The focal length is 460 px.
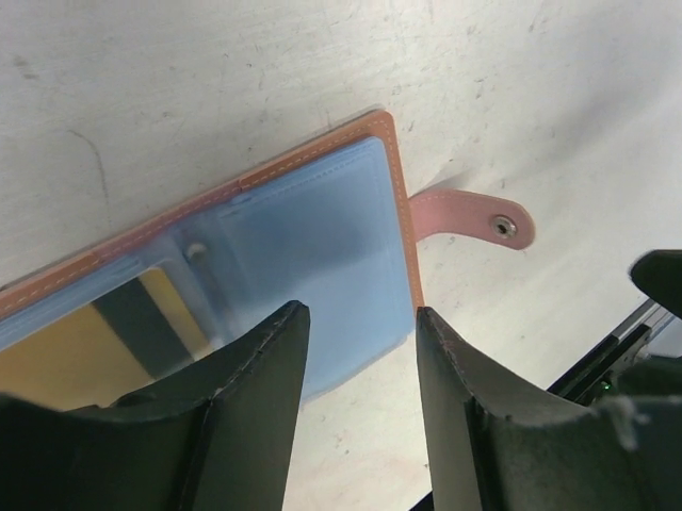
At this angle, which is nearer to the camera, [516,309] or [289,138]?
[289,138]

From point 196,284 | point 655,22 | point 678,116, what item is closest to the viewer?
point 196,284

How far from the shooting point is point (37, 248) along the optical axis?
0.120 meters

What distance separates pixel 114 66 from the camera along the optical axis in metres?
0.113

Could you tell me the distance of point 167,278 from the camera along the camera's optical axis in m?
0.137

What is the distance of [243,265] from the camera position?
5.85 inches

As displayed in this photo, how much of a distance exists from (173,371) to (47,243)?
0.170 feet

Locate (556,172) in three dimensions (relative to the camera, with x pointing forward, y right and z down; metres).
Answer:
(0.241, 0.117, -0.045)

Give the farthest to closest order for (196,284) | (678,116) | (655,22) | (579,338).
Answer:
(579,338), (678,116), (655,22), (196,284)

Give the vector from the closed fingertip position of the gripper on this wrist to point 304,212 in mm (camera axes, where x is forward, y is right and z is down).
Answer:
(3, -18, -33)

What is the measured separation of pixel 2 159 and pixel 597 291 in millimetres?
370

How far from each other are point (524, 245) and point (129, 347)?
13.9cm

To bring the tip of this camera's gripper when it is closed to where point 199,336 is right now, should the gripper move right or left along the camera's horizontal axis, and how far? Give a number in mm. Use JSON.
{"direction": "left", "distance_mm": 51}

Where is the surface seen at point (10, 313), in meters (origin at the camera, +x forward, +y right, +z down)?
(0.123, -0.084, 0.015)

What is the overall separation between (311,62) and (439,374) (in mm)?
98

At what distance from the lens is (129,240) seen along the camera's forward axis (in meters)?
0.129

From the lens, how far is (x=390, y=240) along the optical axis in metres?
0.181

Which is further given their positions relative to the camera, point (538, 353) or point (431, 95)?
point (538, 353)

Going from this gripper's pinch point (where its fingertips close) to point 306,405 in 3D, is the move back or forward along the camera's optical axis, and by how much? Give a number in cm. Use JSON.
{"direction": "forward", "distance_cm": 5.2}

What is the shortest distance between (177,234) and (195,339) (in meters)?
0.036

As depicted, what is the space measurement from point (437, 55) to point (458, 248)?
0.092 m

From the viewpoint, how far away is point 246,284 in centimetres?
15.3

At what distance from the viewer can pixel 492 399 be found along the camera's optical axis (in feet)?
0.236

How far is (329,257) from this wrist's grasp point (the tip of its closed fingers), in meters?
0.027

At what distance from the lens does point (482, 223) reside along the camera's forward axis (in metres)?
0.182

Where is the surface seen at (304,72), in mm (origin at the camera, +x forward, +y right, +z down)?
(139, -11, -55)
